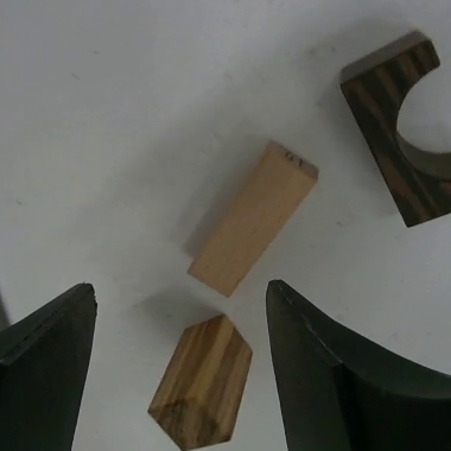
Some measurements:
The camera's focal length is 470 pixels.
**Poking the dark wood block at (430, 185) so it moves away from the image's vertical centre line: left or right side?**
Left

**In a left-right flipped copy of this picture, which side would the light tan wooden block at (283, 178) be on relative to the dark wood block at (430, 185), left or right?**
Right

